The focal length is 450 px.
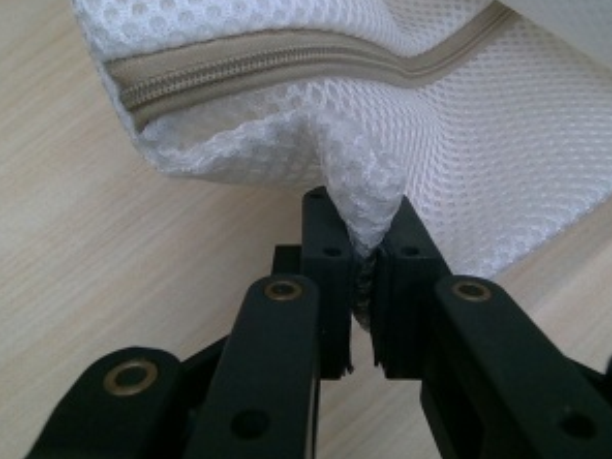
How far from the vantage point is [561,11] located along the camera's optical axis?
14.5 cm

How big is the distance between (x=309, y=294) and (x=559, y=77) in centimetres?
14.6

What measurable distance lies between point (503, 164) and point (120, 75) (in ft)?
0.409

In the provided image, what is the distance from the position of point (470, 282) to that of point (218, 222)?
9.4 centimetres

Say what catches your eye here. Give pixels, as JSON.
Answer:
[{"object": "beige zipper", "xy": [296, 63]}]

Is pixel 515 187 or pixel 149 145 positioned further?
pixel 515 187

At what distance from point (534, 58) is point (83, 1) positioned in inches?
6.10

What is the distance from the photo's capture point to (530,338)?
0.205 ft

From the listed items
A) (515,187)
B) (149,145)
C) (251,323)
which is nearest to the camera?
(251,323)

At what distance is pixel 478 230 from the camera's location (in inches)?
5.51

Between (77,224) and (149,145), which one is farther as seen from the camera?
(77,224)

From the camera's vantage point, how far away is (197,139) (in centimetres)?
9.7

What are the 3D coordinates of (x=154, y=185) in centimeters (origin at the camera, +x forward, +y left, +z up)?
(15.3, 5.1, 1.5)

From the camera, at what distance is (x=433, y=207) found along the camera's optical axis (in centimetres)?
14.4

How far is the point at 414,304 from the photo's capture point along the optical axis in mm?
83

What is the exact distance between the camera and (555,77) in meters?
0.164

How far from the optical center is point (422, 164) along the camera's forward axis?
0.142 m

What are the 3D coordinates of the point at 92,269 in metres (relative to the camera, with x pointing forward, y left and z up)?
(0.146, 0.068, -0.013)
